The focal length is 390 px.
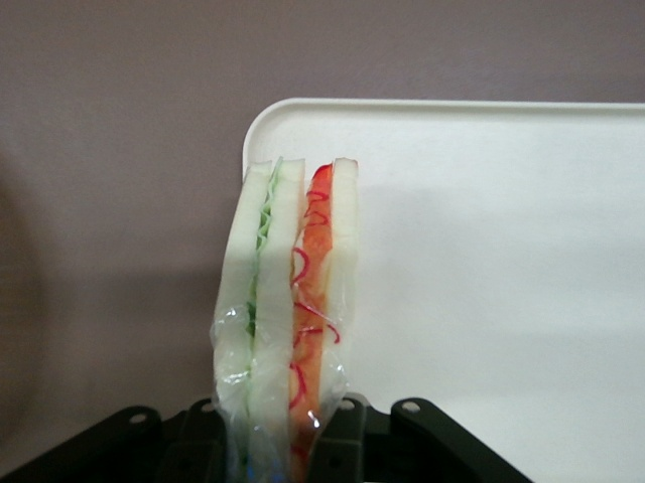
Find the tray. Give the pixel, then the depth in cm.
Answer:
(504, 252), 25.0 cm

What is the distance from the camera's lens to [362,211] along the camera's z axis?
9.88 inches

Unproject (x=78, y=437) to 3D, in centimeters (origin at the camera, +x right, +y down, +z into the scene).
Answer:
(-6.3, 4.9, 9.9)

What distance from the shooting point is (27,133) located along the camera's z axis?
0.846 feet

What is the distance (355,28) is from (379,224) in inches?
4.86

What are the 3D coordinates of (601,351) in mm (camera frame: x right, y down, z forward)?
(181, 69, 255)

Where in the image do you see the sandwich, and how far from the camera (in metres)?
[292, 302], 0.114 metres

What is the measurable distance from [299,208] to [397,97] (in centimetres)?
14.9

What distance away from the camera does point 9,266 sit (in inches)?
10.56

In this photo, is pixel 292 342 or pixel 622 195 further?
pixel 622 195

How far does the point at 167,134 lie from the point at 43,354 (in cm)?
17.9

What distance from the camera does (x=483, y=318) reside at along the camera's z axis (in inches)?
10.05

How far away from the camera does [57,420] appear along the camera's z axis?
27.9 cm

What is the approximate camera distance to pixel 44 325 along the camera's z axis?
27.2 cm

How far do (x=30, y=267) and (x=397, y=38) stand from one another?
28.8 centimetres

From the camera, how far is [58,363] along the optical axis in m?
0.274

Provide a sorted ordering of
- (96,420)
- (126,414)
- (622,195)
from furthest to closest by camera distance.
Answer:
(96,420) → (622,195) → (126,414)

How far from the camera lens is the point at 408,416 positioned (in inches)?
4.26
